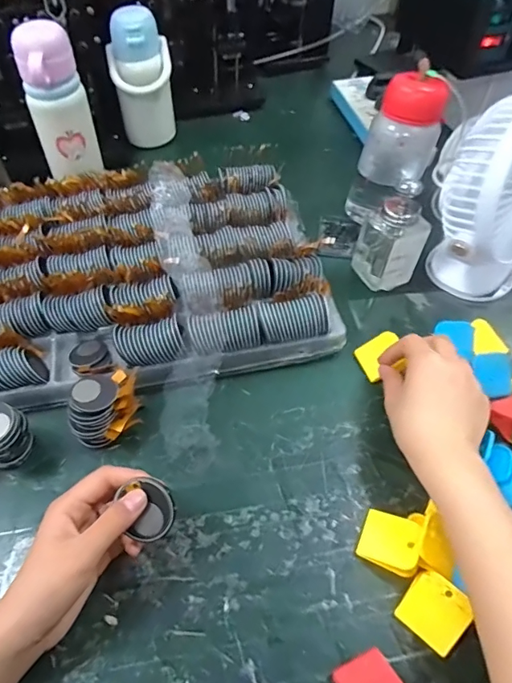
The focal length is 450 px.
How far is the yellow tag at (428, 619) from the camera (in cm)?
31.5
